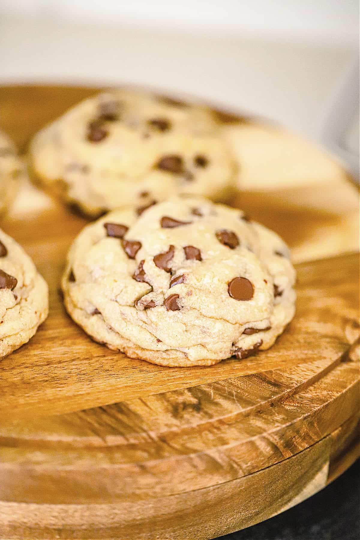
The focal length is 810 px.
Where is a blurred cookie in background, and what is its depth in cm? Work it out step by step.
Location: (133, 153)
Opposite edges: (29, 154), (228, 149)
Span in pixels = sqrt((228 - 29)^2 + (154 - 149)^2) = 199 px
Physical span: about 8.6 cm
Distance from the camera = focal length * physical span / span in pixels = 810 * 8.6 / 199 = 35.0 cm
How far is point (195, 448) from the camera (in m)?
0.250
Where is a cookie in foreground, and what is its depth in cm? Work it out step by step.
Location: (180, 282)
Opposite edges: (64, 276), (293, 290)
Span in pixels = sqrt((293 - 64)^2 + (290 - 276)^2) = 229 px
Physical span: about 8.1 cm
Distance from the camera = focal length * physical span / span in pixels = 810 * 8.1 / 229 = 28.7 cm
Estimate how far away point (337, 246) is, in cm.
34.3
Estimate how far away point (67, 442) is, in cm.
24.9
